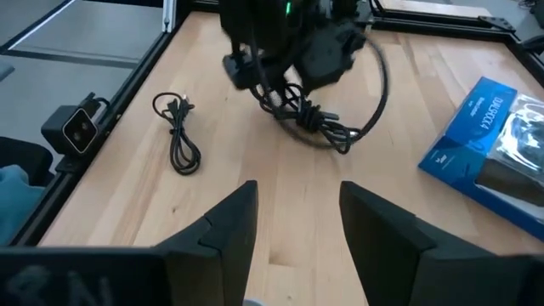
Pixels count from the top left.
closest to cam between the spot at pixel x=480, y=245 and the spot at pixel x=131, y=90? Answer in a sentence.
That's the spot at pixel x=480, y=245.
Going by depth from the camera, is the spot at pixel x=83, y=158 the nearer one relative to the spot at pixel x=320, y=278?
nope
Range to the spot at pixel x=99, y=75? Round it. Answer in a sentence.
It's 78 inches away.
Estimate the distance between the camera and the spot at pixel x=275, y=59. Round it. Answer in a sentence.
That's 13 inches.
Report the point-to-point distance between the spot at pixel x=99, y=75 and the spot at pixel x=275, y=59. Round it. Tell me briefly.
Around 83 inches, point to point.
